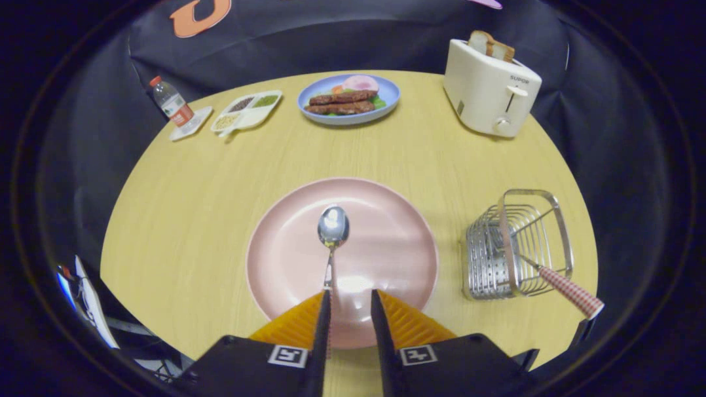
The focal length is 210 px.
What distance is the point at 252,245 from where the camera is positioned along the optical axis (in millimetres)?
202

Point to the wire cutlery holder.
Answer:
(487, 257)

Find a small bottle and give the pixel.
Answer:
(170, 102)

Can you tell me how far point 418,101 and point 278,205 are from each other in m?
0.36

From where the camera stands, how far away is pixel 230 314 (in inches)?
6.92

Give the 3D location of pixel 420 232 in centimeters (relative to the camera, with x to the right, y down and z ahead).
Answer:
(6.9, 4.0, 20.7)

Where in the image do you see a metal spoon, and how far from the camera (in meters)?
(333, 229), 0.222 meters

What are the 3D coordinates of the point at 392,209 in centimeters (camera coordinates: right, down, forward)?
(4.4, 1.4, 23.0)

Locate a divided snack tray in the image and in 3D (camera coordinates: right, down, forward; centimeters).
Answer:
[248, 110], at (-22.8, -22.1, 38.1)

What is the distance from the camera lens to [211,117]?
425 mm

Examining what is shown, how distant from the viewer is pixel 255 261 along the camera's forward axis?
197 millimetres

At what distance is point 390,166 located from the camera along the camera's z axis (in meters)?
0.29

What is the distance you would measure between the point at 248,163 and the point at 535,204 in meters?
0.46

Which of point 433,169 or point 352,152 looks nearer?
point 433,169

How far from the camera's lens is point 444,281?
191mm

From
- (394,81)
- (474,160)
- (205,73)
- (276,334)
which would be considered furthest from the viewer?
(205,73)

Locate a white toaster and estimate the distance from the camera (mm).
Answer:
(490,93), 225 mm

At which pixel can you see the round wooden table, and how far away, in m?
(192, 204), 0.271 m

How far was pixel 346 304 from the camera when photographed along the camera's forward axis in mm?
180

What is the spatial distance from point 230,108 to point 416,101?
0.43 m

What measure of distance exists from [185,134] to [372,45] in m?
0.60

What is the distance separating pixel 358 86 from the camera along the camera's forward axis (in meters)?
0.39

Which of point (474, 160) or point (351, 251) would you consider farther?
point (474, 160)
